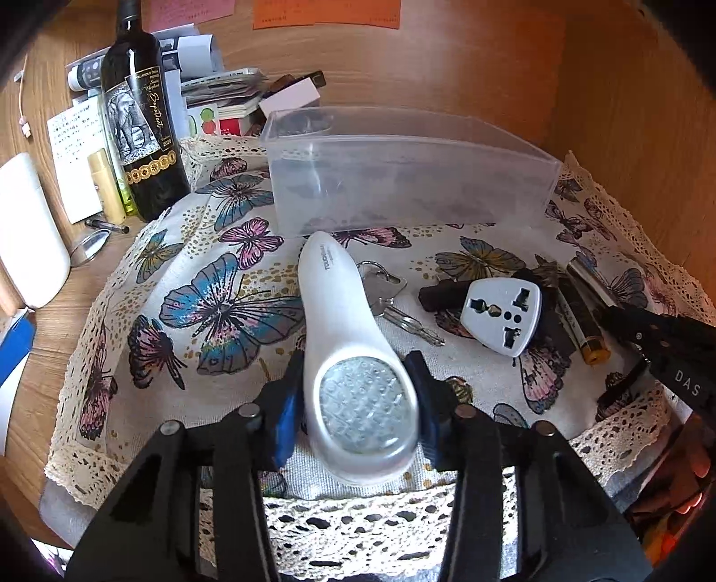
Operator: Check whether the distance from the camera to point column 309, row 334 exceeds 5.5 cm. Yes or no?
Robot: yes
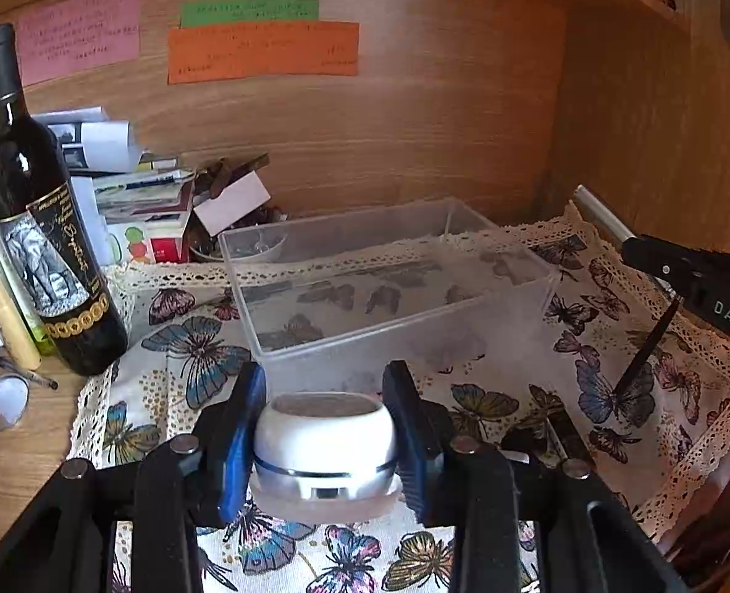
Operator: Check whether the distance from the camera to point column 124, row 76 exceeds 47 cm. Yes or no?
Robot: no
